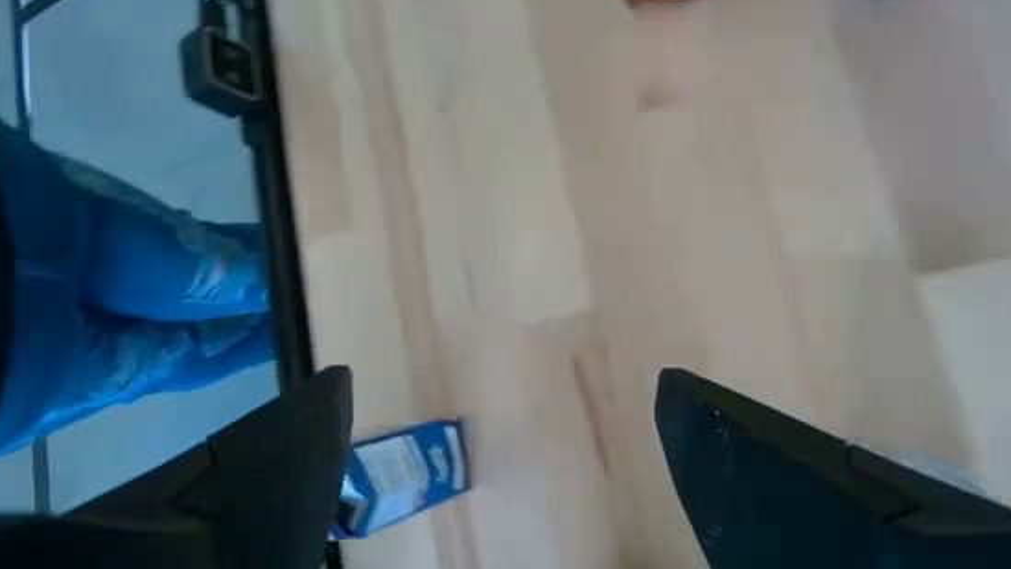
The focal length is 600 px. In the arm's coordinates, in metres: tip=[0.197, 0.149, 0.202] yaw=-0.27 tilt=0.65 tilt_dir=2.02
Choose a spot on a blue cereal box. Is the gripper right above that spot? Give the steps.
Blue cereal box: at (406, 464)
Going straight down, the gripper lands at: (666, 372)
Offset right in the image ≈ -0.103 m
Offset up in the image ≈ -0.041 m
Image right, in the arm's axes = (cos(yaw), sin(yaw)) = (cos(-0.27), sin(-0.27)) = (0.964, -0.267)
Image up, in the arm's axes = (-sin(yaw), cos(yaw)) = (0.267, 0.964)
Move = offset right × image right + offset up × image up = -0.103 × (0.964, -0.267) + (-0.041) × (0.267, 0.964) = (-0.110, -0.012) m
Goal = tip + move = (0.197, 0.149) + (-0.110, -0.012) = (0.087, 0.137) m
Length of the move = √((-0.110)² + (-0.012)²) = 0.111 m
Lined up (within 0.02 m)? 0.111 ≥ 0.02, so no
